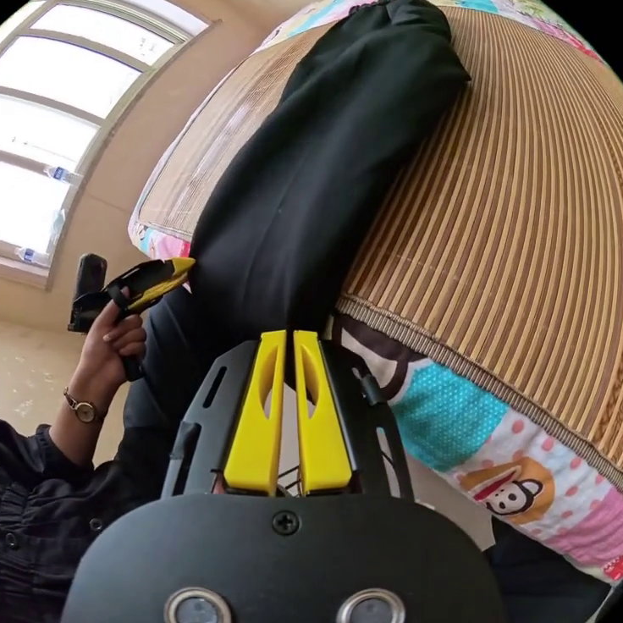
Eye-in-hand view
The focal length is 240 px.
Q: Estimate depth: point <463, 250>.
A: 16 centimetres
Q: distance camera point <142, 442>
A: 28 centimetres
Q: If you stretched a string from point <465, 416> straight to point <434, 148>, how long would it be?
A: 23 centimetres
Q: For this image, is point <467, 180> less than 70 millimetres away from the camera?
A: Nope
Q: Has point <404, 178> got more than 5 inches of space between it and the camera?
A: Yep
